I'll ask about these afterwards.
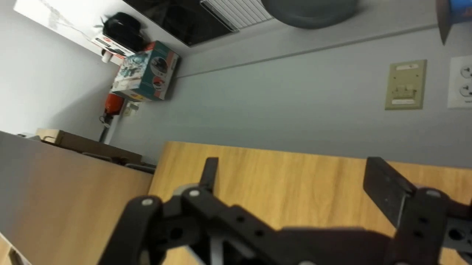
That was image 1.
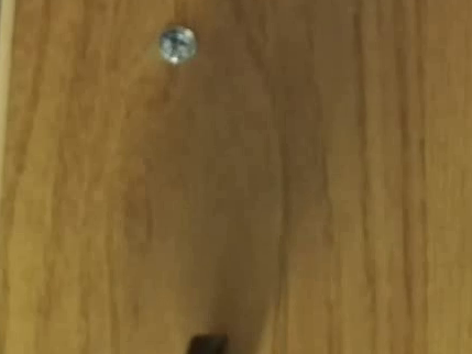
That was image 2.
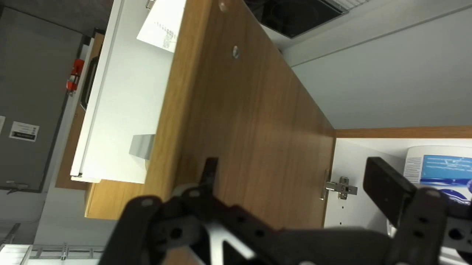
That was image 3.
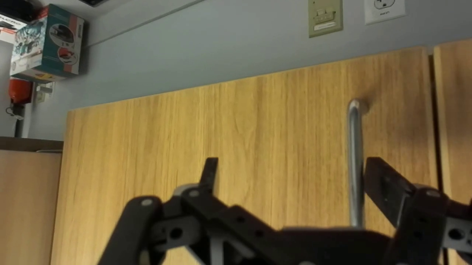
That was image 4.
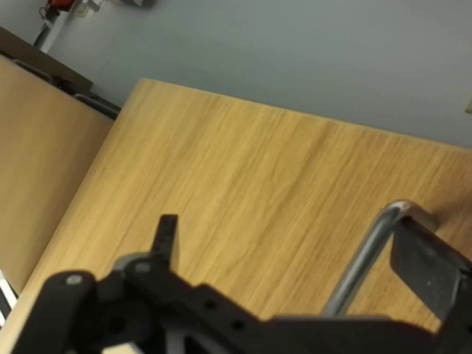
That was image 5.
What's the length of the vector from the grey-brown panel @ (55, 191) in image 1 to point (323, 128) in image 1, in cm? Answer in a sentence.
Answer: It's about 57.4 cm.
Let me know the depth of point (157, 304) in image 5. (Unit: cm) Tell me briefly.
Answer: About 9.6 cm from the camera.
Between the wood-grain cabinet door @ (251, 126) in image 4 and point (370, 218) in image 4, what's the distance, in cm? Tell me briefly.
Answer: About 10.5 cm.
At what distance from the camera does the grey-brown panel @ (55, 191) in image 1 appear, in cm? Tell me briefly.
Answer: Somewhere near 38.5 cm.
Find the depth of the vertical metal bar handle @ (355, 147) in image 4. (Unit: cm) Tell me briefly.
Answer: Somewhere near 14.7 cm.
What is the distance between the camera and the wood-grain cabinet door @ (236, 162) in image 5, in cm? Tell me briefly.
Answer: Depth: 36.4 cm.
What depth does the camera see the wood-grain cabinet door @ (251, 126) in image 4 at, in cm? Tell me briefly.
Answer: Around 21.8 cm.
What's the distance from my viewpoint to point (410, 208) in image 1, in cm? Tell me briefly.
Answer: 9.7 cm or so.
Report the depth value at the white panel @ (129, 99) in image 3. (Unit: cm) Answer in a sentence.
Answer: It's roughly 158.9 cm from the lens.
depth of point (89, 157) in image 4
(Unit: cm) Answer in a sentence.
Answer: I'd say 35.3 cm.
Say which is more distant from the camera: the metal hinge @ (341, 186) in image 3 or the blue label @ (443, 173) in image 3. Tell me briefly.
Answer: Probably the metal hinge.
